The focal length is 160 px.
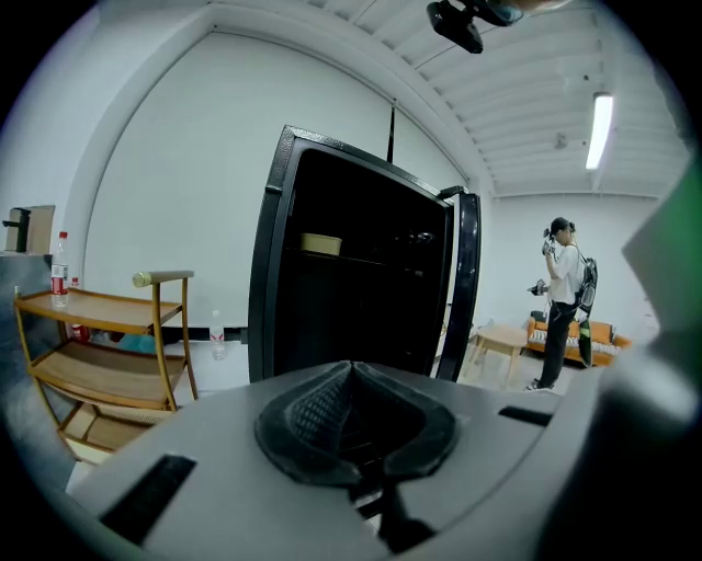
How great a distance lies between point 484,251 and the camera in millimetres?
2151

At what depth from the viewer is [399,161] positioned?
1250 mm

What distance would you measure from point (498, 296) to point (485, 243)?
1.082 meters

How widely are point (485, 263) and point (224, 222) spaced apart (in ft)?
10.368

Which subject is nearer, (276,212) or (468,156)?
(276,212)

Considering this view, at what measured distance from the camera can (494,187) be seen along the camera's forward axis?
2.329 m

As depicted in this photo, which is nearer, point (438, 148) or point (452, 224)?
point (452, 224)

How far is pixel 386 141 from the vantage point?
3.810ft

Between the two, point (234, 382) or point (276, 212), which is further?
point (234, 382)

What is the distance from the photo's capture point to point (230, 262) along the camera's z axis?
69.1 cm

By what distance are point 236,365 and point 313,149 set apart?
87.1cm

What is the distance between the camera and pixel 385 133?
1.146 metres

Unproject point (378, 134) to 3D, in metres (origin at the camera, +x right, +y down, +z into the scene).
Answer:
(0.232, -1.228, 1.108)

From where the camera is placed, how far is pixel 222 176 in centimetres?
60.4

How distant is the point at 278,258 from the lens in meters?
0.203

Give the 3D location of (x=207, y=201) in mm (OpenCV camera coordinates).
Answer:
(-672, -374, 588)

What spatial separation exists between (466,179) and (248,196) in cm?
297.6
